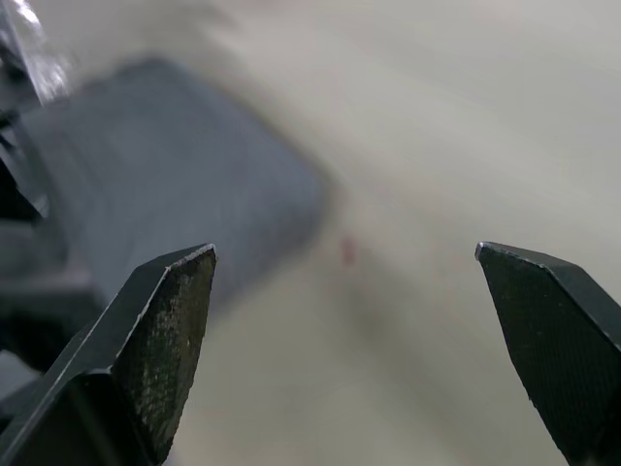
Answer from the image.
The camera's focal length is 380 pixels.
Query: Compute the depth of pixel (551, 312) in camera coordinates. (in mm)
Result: Around 70 mm.
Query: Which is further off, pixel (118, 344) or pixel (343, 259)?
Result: Pixel (343, 259).
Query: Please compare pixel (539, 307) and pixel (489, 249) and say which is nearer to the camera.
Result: Pixel (539, 307).
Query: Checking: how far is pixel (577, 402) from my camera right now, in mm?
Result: Around 64 mm.
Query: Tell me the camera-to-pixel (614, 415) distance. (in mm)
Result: Around 57 mm.
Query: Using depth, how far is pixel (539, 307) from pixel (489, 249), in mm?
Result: Around 25 mm.
